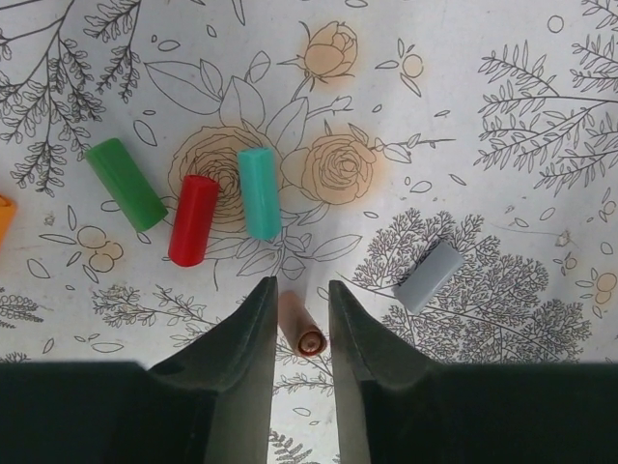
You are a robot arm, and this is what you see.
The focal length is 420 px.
**I want to know the distance between the gripper fingertips and the brown-capped pen at [305, 337]. (Unit: cm) No need to be exact.**
roughly 2 cm

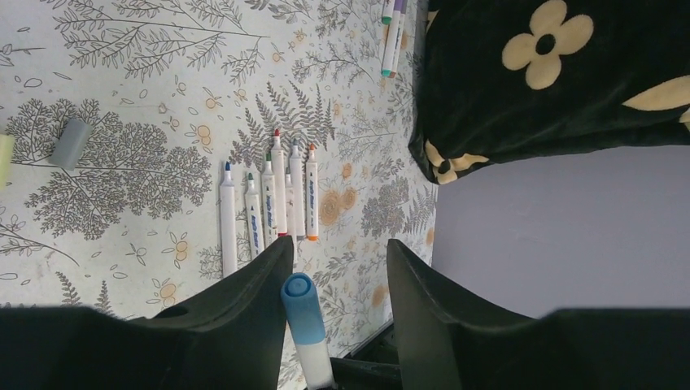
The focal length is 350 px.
**I want to know the distance between the gripper fingertips and the pen at [229, 229]. (Unit: cm) No need to be exact.**
roughly 19 cm

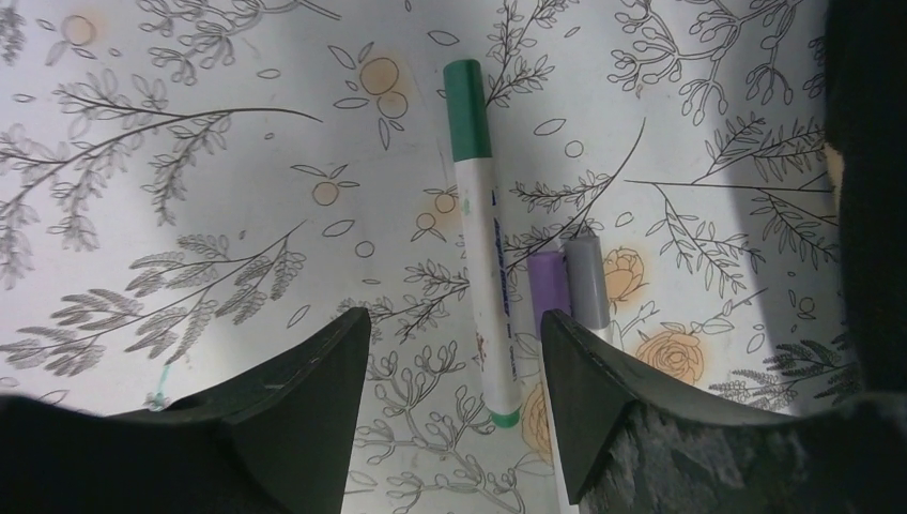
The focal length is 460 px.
**I want to know the distance between the gripper fingertips and the green cap at [471, 141]. (Unit: cm) No need to be exact.**
roughly 6 cm

